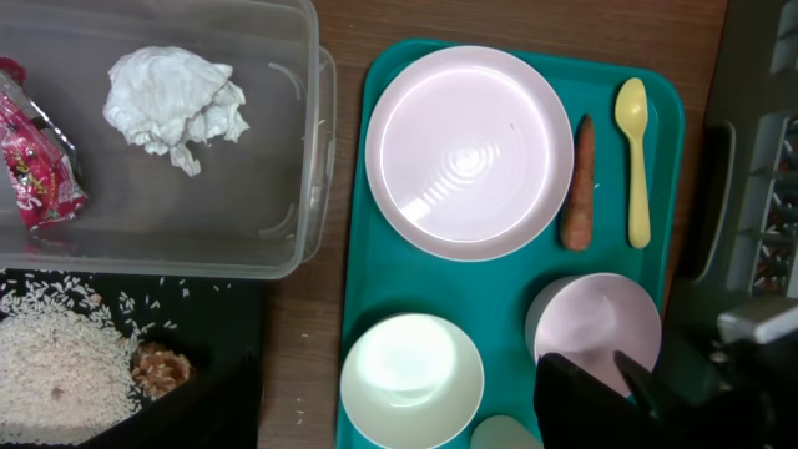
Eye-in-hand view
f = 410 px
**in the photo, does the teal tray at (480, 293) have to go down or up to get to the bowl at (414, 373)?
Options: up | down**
down

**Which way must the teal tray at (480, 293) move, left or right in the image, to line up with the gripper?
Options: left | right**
left

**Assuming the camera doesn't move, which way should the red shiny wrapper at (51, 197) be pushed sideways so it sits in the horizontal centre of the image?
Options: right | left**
right

